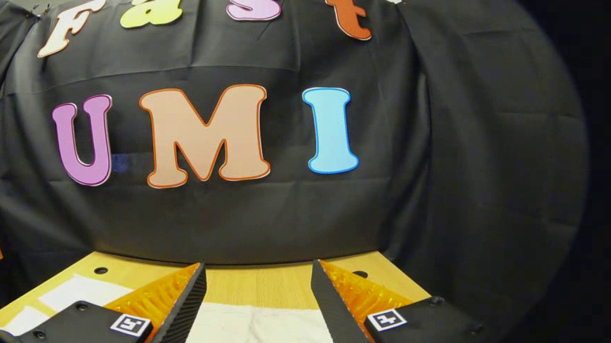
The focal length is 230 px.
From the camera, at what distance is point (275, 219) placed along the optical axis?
24.78 inches

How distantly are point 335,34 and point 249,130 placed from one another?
50.2cm

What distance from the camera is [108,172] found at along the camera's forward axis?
44.6cm

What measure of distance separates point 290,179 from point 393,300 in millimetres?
542

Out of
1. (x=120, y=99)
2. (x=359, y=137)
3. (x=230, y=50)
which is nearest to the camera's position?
(x=120, y=99)

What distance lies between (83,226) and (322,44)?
1065 millimetres

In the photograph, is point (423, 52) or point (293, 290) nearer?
point (293, 290)

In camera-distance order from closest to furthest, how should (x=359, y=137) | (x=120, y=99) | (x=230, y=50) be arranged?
1. (x=120, y=99)
2. (x=230, y=50)
3. (x=359, y=137)

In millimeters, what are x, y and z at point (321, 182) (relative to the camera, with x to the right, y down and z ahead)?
(47, 35, 654)

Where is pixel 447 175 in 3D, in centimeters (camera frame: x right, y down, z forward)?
(53.8, 1.5, 71.8)

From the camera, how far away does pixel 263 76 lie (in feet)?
1.89

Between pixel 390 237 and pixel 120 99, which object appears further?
pixel 390 237

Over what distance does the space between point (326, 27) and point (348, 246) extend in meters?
0.85

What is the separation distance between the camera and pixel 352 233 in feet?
2.33

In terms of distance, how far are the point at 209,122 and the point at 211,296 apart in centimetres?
53.7

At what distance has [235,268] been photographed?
25.03 inches

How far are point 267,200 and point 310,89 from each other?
1.285 ft

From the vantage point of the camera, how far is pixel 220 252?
608mm

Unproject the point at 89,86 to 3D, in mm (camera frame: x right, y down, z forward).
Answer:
(-612, -296, 377)

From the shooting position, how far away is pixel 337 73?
66.1 cm

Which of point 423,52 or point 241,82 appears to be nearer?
point 241,82

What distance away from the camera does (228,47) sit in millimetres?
534

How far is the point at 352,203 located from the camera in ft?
2.25
